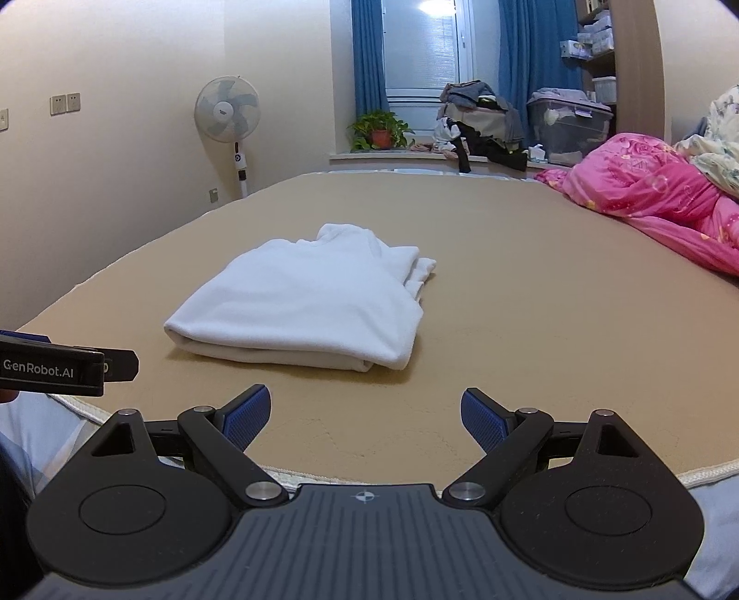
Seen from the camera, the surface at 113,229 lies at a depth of 138.2 centimetres.
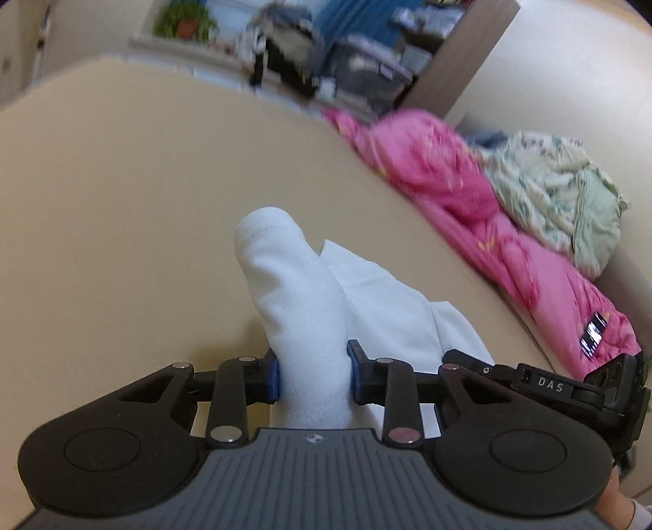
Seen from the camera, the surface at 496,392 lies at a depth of 7.4 centimetres.
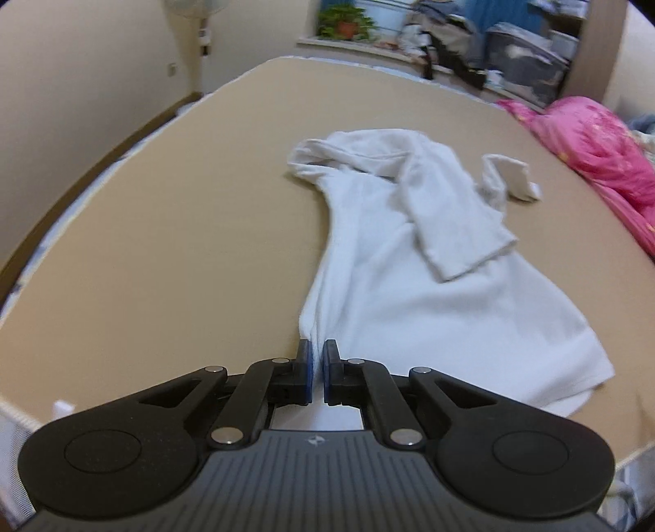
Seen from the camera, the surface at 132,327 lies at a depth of 28.3 centimetres.
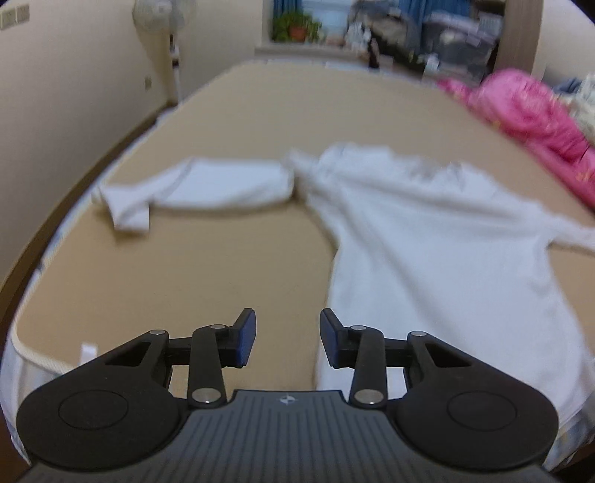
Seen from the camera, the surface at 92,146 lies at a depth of 132.1 centimetres.
